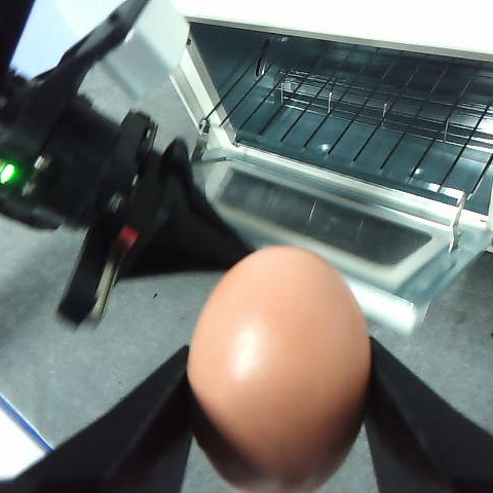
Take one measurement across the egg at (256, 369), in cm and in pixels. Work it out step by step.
Real size ≈ 3.9 cm
Edges: (187, 369), (369, 369)
Size in pixels = 369 - 187 = 182 px
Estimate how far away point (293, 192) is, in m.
0.48
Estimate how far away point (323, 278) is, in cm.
10.2
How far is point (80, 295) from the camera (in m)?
0.21
